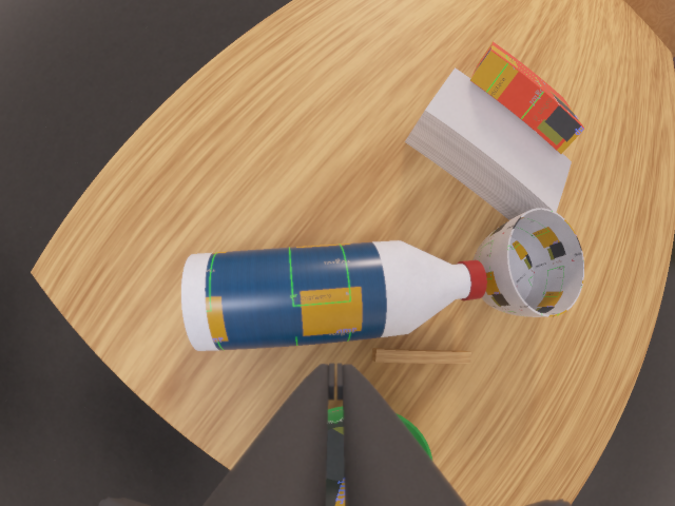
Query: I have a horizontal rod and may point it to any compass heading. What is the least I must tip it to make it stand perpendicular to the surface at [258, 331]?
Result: 51 deg.
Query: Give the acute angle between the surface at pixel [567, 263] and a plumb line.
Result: 2 deg.
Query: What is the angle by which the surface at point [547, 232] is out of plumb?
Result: 3 deg.
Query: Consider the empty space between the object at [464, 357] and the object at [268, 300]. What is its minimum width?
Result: 0.6 inches.
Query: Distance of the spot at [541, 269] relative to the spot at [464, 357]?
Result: 4.5 inches.
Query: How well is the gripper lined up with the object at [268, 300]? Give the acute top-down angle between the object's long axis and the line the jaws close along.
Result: 5 deg.
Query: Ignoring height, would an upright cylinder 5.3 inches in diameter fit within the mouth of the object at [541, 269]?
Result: No.
